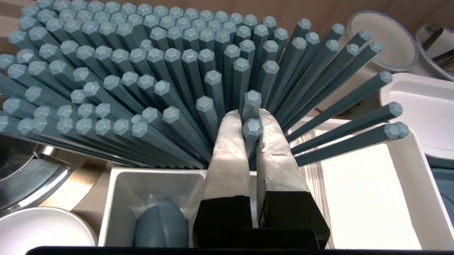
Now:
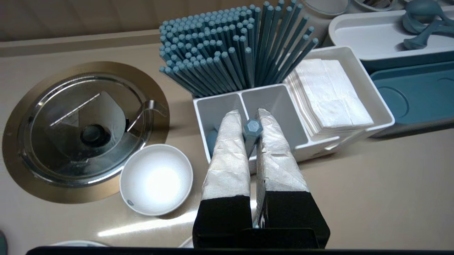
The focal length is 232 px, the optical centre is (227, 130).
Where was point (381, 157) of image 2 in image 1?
out of view
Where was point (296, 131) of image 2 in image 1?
out of view
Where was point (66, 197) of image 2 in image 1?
out of view
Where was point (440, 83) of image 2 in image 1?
out of view
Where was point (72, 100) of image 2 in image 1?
out of view
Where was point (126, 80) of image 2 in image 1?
hidden
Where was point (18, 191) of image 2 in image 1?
out of view
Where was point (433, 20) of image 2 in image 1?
out of view
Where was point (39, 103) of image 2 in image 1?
out of view
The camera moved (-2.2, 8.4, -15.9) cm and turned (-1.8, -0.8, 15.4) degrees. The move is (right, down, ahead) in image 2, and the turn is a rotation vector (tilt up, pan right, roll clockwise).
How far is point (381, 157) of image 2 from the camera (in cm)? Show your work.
Match in image 1: out of view, so can't triangulate
Estimated depth ≈ 47.3 cm
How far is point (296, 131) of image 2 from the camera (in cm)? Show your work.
Match in image 1: out of view, so can't triangulate
Estimated depth ≈ 33.5 cm
